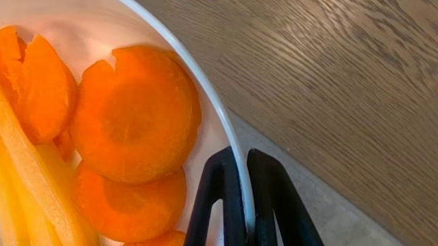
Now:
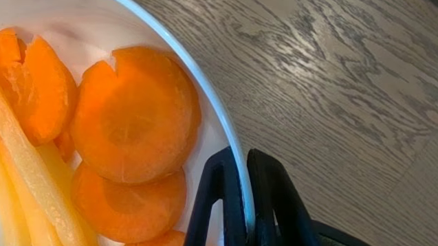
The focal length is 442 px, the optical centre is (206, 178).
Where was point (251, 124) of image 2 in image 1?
[269, 42]
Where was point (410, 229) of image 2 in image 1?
[422, 164]
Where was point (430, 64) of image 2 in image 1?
out of view
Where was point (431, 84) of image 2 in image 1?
out of view
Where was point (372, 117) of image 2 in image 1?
[396, 43]
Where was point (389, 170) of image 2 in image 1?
[408, 101]
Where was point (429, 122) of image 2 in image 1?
out of view
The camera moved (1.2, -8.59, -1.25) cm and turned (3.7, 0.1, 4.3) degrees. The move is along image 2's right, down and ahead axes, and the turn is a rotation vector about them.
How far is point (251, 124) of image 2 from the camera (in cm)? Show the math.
In image 1: (269, 42)
Lens distortion: small
Corrected for the turn = (269, 42) rotated by (-3.7, -0.1, -4.3) degrees = (258, 68)
Shift in y = 68 - 124 = -56 px
Pixels from centre = 68 - 178 = -110 px
Depth = (focal length * move down - pixels from centre * move ahead) / shift = (442 * (-8.59) - (-110) * (-1.25)) / (-56) = (-3796.78 - 137.5) / (-56) = -3934.28 / (-56) = 70.3 cm
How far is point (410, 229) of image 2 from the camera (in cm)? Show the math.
In image 1: (422, 164)
Lens distortion: small
Corrected for the turn = (422, 164) rotated by (-3.7, -0.1, -4.3) degrees = (420, 176)
Shift in y = 176 - 229 = -53 px
Pixels from centre = 176 - 178 = -2 px
Depth = (focal length * move down - pixels from centre * move ahead) / shift = (442 * (-8.59) - (-2) * (-1.25)) / (-53) = (-3796.78 - 2.5) / (-53) = -3799.28 / (-53) = 71.7 cm
